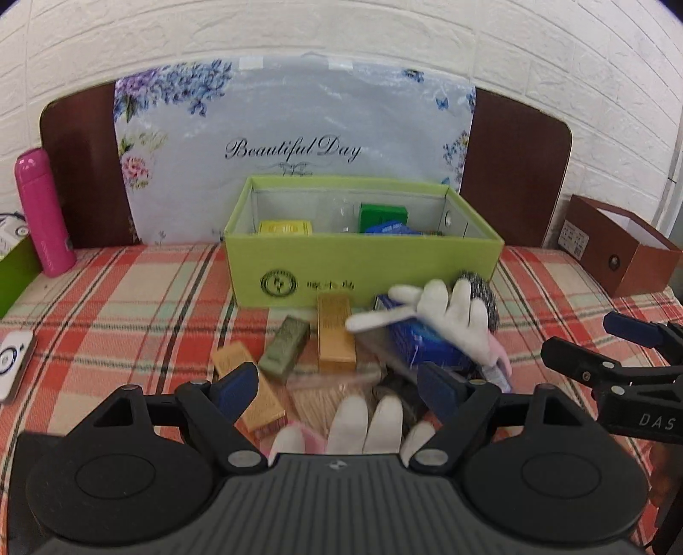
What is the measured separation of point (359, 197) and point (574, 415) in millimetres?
378

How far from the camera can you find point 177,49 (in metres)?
0.278

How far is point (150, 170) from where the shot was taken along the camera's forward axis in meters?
0.348

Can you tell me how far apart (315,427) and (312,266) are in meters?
0.142

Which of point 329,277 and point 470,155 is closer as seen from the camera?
point 329,277

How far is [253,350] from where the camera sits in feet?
0.907

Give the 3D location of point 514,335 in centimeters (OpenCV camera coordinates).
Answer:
(20.1, 5.3, 31.8)

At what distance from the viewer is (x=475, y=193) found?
429 millimetres

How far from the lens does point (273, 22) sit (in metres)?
0.280

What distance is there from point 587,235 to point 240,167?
1.870ft

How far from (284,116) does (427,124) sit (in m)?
0.183

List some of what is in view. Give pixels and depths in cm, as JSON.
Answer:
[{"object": "plaid tablecloth", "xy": [128, 308], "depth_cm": 30.0}, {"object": "white glove", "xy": [444, 317], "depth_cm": 23.8}]

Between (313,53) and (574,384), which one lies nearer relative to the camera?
(574,384)

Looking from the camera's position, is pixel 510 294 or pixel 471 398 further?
pixel 510 294

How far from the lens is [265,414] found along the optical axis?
0.679ft

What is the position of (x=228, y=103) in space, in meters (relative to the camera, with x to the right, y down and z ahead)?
(-0.131, -0.222, 0.319)

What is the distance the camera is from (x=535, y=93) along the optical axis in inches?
13.83

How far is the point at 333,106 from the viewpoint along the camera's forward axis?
33.9cm
